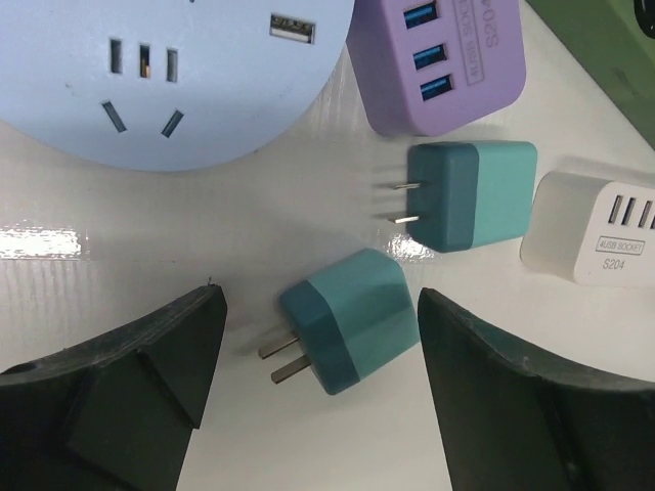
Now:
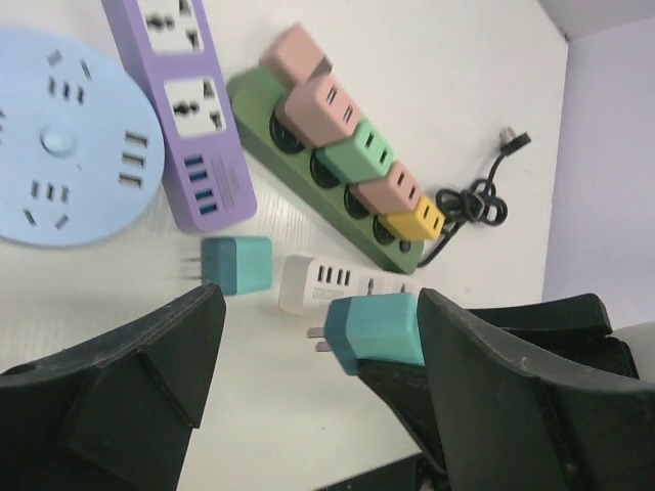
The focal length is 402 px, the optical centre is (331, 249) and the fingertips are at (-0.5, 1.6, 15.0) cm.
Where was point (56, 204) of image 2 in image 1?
[158, 86]
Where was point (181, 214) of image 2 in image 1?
[382, 99]
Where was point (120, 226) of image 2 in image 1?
[273, 125]
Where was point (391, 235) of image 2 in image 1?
out of view
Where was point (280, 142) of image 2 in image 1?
out of view
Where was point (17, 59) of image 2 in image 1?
out of view
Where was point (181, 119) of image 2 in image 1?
out of view
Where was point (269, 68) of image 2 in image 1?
out of view
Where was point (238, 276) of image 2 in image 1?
[478, 215]
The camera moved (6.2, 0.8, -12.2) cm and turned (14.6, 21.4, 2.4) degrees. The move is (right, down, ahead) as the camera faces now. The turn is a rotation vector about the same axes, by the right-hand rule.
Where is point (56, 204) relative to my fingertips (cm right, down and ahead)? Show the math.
In image 1: (158, 86)
Lens distortion: small
Corrected for the turn = (158, 86) rotated by (-14.6, -21.4, -2.4) degrees = (-48, 181)
Disparity in x = -48 - 56 = -104 px
Pixels from centre = -48 - 331 = -379 px
Depth = (focal length * move right - pixels from centre * move ahead) / disparity = (402 * 6.2 - (-379) * (-12.2)) / (-104) = (2492.4 - 4623.8) / (-104) = -2131.4 / (-104) = 20.5 cm
Right of the camera: about -14.2 cm
Down from the camera: about -2.3 cm
From the fingertips = (right, down, depth) - fingertips = (-14.2, -2.3, 20.5) - (-0.5, 1.6, 15.0) = (-13.7, -3.9, 5.5) cm
Between the fingers? no
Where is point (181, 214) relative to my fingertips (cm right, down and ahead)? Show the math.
In image 1: (382, 99)
Lens distortion: small
Corrected for the turn = (382, 99) rotated by (-14.6, -21.4, -2.4) degrees = (226, 208)
Disparity in x = 226 - 181 = 45 px
Pixels from centre = 226 - 331 = -105 px
Depth = (focal length * move right - pixels from centre * move ahead) / disparity = (402 * 6.2 - (-105) * (-12.2)) / 45 = (2492.4 - 1281) / 45 = 1211.4 / 45 = 26.9 cm
Right of the camera = (x - centre x) * depth / focal length = (181 - 331) * 26.9 / 402 = -10.0 cm
Down from the camera = (y - centre y) * depth / focal length = (214 - 249) * 26.9 / 402 = -2.3 cm
From the fingertips = (right, down, depth) - fingertips = (-10.0, -2.3, 26.9) - (-0.5, 1.6, 15.0) = (-9.5, -3.9, 11.9) cm
Between the fingers? no
